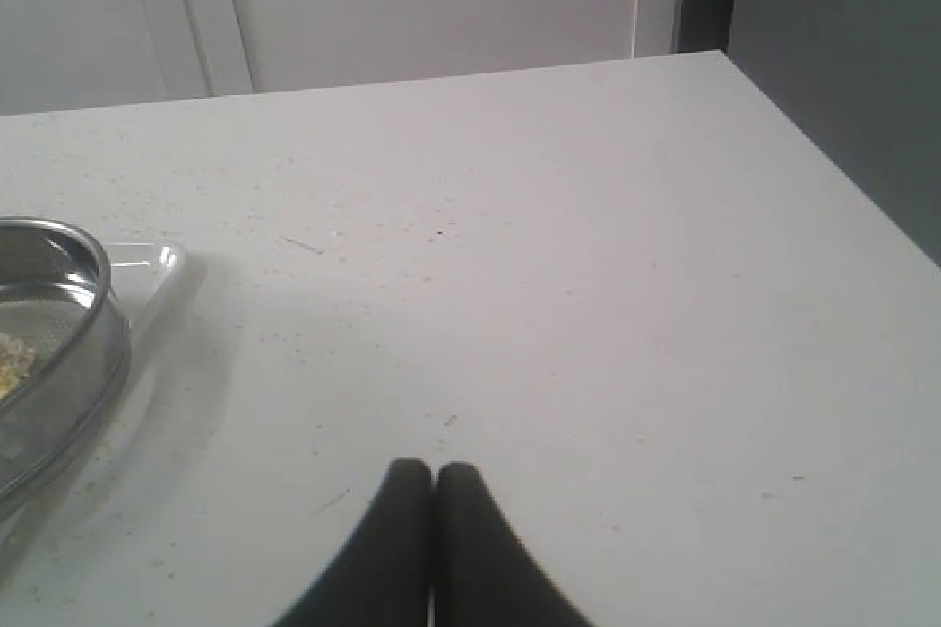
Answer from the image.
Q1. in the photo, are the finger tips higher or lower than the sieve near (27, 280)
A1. Lower.

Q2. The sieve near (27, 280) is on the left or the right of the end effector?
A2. Left.

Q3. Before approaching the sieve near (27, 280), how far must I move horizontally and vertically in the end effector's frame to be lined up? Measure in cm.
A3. 22.7 centimetres left, then 6.9 centimetres down.

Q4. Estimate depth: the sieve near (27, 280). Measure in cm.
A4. ~45.0 centimetres.

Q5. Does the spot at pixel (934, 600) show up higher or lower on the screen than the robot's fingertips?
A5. Lower.

